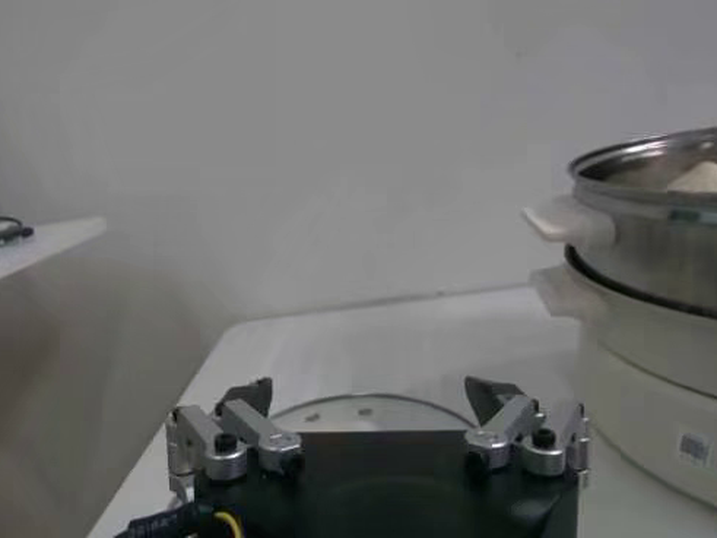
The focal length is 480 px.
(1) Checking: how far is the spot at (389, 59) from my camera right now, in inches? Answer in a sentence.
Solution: In this image, the depth of the spot at (389, 59) is roughly 25.3 in.
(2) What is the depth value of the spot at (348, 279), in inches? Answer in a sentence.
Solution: From the lens, the spot at (348, 279) is about 29.2 in away.
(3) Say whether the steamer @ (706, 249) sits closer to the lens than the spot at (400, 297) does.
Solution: yep
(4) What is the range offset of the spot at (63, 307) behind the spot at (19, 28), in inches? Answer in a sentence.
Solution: How much farther the spot at (63, 307) is than the spot at (19, 28) from the camera: 5.2 in.
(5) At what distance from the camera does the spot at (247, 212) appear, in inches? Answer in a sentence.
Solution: The distance from the camera to the spot at (247, 212) is 28.2 in.
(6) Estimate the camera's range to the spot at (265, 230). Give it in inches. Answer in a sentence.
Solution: From where the picture was taken, the spot at (265, 230) is about 28.4 in away.
